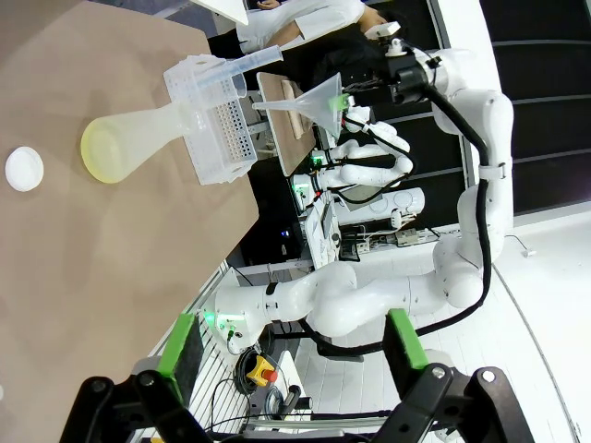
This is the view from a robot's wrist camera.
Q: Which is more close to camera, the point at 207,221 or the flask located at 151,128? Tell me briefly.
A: The flask located at 151,128 is in front.
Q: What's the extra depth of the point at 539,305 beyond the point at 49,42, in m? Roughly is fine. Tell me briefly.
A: Depth difference is 2.6 meters.
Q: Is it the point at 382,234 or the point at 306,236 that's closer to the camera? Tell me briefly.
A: the point at 306,236
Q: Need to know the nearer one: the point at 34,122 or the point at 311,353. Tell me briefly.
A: Closer: the point at 34,122
